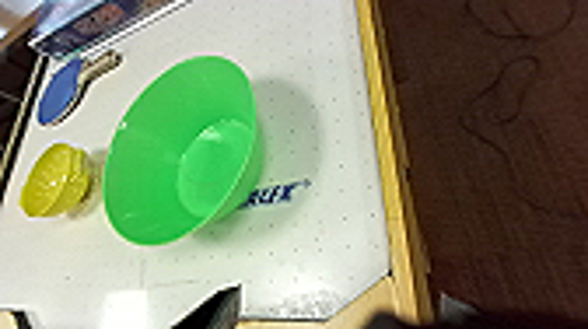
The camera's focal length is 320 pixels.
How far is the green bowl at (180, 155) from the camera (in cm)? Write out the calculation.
Physical size ≈ 16.7 cm
Endpoints: (148, 90), (212, 218)
Apparent size = √((212 − 148)² + (218 − 90)²) = 143 px
Depth = focal length × physical size / apparent size = 320 × 16.7 / 143 = 37.4 cm
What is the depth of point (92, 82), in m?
0.591
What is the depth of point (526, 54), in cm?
96.9
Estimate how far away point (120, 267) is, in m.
0.373
